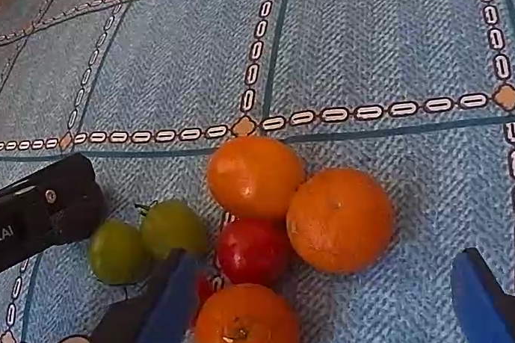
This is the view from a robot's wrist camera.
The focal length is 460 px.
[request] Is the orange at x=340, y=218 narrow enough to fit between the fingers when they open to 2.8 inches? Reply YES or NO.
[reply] YES
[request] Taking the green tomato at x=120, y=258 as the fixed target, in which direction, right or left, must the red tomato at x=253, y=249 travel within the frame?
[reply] left
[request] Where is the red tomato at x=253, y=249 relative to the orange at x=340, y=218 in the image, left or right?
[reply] left
